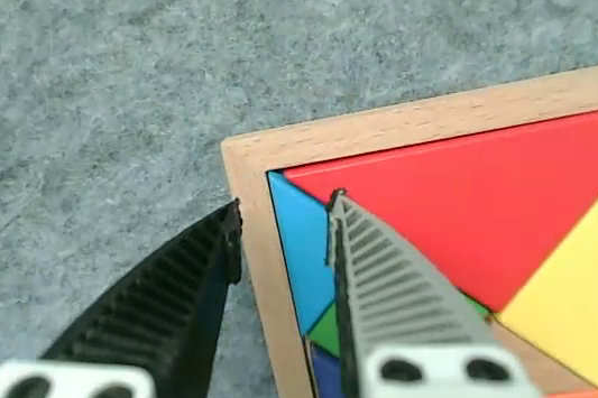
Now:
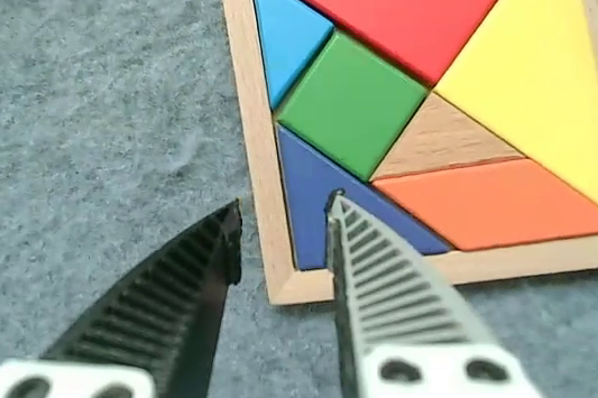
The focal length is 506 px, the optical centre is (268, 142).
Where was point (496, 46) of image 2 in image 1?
[576, 271]
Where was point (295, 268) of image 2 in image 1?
out of view
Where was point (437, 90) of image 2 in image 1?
[501, 320]
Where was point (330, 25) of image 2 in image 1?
hidden
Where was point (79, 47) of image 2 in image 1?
[59, 248]
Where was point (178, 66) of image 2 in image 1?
hidden
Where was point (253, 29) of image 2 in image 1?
[276, 246]
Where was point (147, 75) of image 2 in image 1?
hidden
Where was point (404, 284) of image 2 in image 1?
on the gripper
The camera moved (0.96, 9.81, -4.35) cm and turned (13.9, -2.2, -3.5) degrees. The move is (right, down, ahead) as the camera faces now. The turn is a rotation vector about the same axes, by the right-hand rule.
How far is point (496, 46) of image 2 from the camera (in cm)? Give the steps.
In image 1: (576, 271)
Lens distortion: small
With the camera's turn undone = (576, 271) rotated by (-13.9, 2.2, 3.5) degrees = (625, 442)
Disparity in y = 442 - 46 = 396 px
Pixels from centre = 442 - 142 = 300 px
Depth = (focal length * move down - pixels from centre * move ahead) / disparity = (506 * 9.81 - 300 * (-4.35)) / 396 = (4963.86 - (-1305)) / 396 = 6268.86 / 396 = 15.8 cm
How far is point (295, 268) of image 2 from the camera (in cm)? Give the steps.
In image 1: out of view, so can't triangulate
Depth by eye: about 16.4 cm
